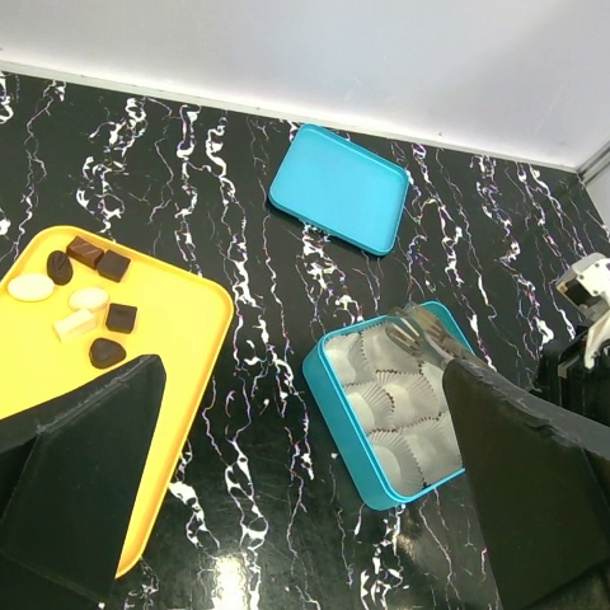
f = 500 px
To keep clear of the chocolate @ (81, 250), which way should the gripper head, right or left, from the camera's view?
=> right
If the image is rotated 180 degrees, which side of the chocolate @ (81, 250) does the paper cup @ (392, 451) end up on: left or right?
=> left
